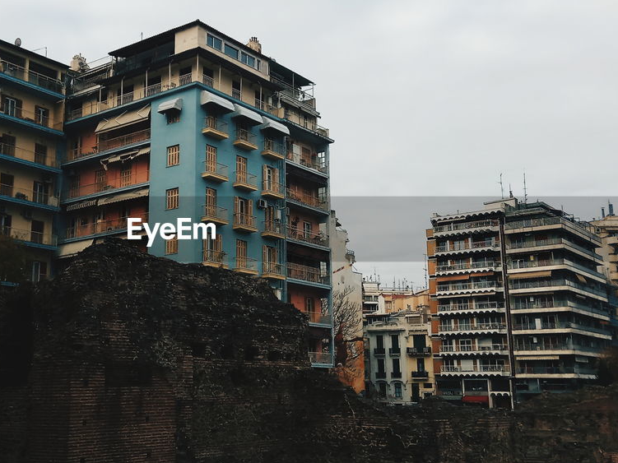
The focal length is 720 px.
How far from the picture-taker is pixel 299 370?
17.3m

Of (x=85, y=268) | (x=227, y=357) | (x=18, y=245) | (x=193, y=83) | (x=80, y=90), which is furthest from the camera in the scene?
(x=80, y=90)

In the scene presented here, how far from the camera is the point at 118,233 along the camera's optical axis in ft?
128

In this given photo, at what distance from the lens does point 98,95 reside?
42.4 metres

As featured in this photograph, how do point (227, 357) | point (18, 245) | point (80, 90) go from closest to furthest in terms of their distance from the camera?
1. point (227, 357)
2. point (18, 245)
3. point (80, 90)

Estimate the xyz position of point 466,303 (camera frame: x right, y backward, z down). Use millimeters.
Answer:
(13203, -61077, 6079)

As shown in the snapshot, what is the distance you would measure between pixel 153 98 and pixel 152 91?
688 mm

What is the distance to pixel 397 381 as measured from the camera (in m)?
67.2

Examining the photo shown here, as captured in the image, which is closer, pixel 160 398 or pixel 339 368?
pixel 160 398

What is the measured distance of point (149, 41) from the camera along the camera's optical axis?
131ft

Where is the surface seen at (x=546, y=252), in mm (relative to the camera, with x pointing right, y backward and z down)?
(19275, -59565, 1670)

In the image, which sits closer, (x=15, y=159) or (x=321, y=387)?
(x=321, y=387)

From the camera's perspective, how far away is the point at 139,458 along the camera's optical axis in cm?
1226

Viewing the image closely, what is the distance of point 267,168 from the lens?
41.3m

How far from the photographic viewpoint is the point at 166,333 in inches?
537

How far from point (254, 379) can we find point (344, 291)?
47.0m

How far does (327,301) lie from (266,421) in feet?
94.7

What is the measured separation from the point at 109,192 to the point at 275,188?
9.42m

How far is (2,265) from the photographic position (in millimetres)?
27958

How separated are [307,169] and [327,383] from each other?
94.0 feet

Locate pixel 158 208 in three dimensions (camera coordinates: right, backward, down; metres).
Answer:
(-7.87, -36.92, -1.20)

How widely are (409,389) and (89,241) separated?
3719 centimetres

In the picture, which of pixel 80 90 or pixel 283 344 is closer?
pixel 283 344
